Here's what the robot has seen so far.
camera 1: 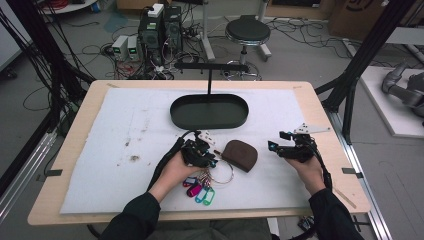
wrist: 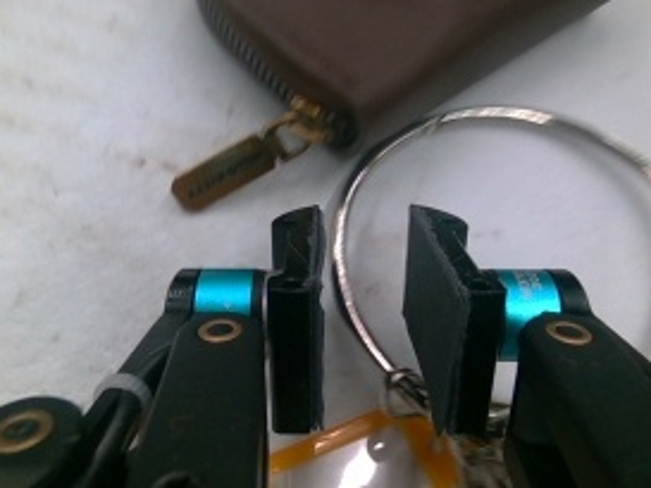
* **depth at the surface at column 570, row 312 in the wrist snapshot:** 78 millimeters.
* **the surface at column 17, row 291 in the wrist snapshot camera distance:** 110 millimeters.
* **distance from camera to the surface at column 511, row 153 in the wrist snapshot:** 135 millimeters.
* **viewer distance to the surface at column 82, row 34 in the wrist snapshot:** 133 millimeters.
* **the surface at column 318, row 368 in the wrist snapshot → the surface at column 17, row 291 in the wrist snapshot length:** 72 millimeters.
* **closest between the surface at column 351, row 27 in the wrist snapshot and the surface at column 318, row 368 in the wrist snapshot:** The surface at column 318, row 368 in the wrist snapshot.
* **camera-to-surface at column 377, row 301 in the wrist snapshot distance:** 118 millimeters.
